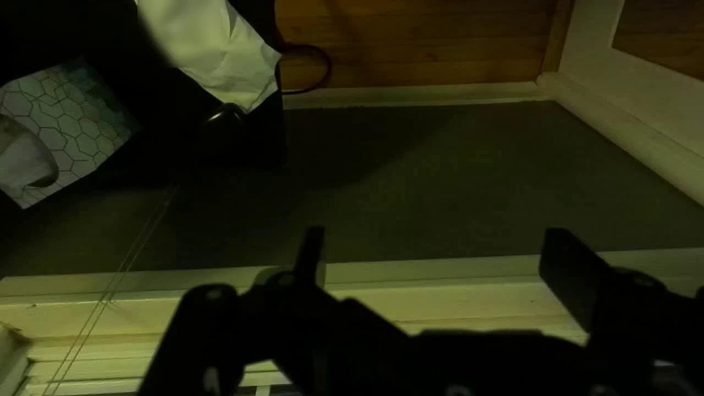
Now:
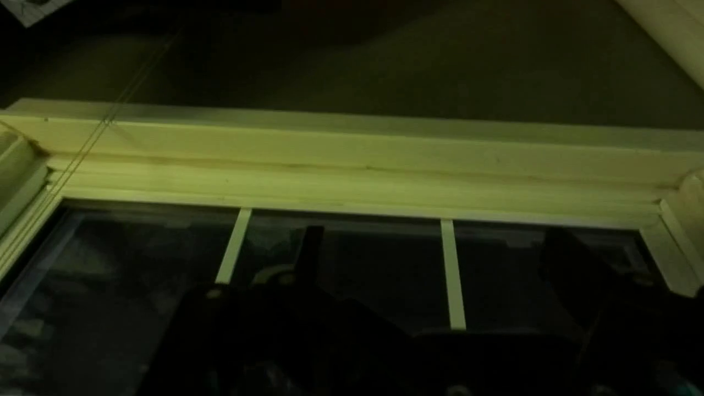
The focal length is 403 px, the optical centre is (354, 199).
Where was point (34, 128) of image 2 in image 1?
[19, 316]
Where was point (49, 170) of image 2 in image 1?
[30, 362]
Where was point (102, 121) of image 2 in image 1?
[100, 301]
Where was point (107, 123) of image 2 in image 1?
[105, 302]
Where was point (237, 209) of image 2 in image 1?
[253, 388]
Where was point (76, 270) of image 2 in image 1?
out of view
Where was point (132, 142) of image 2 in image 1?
[132, 319]
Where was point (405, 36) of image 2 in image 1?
[404, 174]
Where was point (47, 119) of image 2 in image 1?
[35, 304]
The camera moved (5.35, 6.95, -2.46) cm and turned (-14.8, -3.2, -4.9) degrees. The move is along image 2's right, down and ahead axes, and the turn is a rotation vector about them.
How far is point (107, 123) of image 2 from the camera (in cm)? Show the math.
Match in image 1: (105, 302)
Lens distortion: small
With the camera's turn undone = (105, 302) rotated by (14.8, 3.2, 4.9) degrees = (138, 175)
Parallax in y = 175 - 123 = 52 px
Pixels from centre = 175 - 199 = -24 px
Depth = (focal length * move down - pixels from centre * move ahead) / parallax = (403 * 6.95 - (-24) * (-2.46)) / 52 = (2800.85 - 59.04) / 52 = 2741.81 / 52 = 52.7 cm
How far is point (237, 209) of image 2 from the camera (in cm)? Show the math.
Match in image 1: (253, 388)
Lens distortion: small
With the camera's turn undone = (253, 388) rotated by (14.8, 3.2, 4.9) degrees = (273, 264)
Parallax in y = 264 - 209 = 55 px
Pixels from centre = 264 - 199 = 65 px
Depth = (focal length * move down - pixels from centre * move ahead) / parallax = (403 * 6.95 - 65 * (-2.46)) / 55 = (2800.85 - (-159.9)) / 55 = 2960.75 / 55 = 53.8 cm
